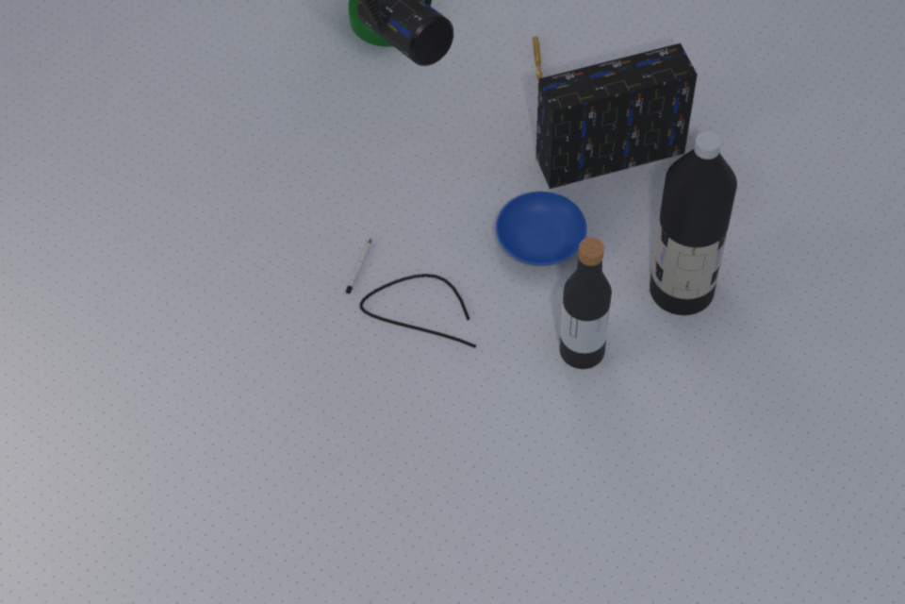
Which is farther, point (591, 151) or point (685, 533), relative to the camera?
point (591, 151)

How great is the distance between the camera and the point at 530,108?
2306 millimetres

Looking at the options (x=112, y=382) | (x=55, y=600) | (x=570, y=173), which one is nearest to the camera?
(x=55, y=600)

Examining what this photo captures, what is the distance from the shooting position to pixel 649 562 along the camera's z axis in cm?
190.5

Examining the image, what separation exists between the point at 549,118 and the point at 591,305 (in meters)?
0.311

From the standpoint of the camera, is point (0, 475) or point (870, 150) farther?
point (870, 150)

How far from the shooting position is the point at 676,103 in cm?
215.0

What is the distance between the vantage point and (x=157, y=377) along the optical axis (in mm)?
2063

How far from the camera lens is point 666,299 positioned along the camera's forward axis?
2083mm

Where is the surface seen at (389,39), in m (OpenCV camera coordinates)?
(-0.076, -0.320, 1.919)

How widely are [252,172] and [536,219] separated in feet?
1.360

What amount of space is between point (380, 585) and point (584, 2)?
3.287 feet

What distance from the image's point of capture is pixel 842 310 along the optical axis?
82.65 inches

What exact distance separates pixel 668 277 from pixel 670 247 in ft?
0.207

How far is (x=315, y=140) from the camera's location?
228.1 cm

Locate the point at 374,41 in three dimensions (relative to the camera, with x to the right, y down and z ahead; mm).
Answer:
(-117, -391, 2370)

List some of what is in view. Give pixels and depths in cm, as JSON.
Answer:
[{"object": "can", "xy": [413, 29], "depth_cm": 188.0}, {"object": "bowl", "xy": [540, 227], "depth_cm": 218.0}]

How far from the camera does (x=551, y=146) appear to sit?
214.3cm
